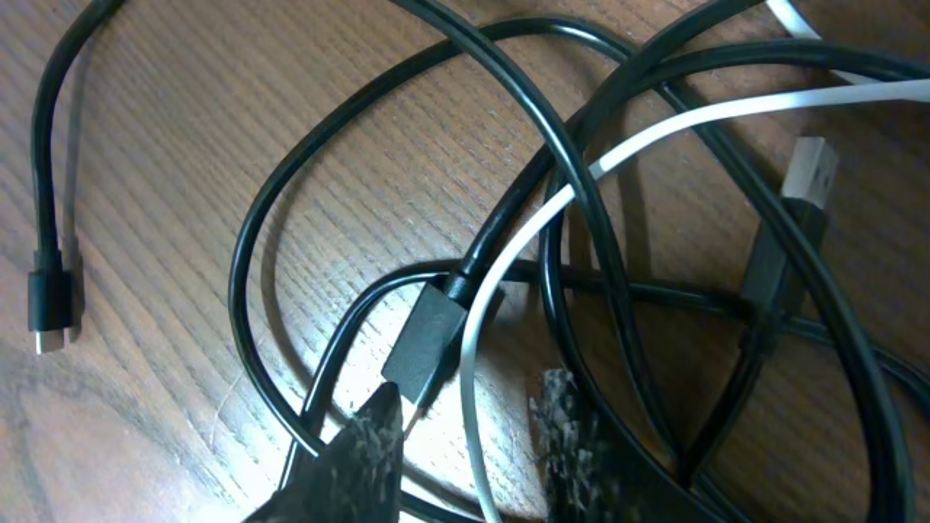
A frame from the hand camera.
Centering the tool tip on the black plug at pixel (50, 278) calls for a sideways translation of 13 centimeters to the left.
